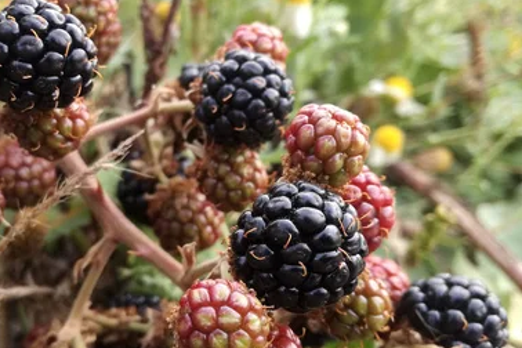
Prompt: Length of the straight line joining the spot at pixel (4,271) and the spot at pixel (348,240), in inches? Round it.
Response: approximately 3 in

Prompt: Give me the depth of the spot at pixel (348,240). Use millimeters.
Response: approximately 147 mm

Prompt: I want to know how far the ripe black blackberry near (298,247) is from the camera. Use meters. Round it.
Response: approximately 0.14 m

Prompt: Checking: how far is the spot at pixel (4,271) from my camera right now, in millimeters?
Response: approximately 197 mm

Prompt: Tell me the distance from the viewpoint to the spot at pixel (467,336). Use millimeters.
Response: approximately 166 mm

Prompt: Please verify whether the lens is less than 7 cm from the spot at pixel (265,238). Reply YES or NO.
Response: NO

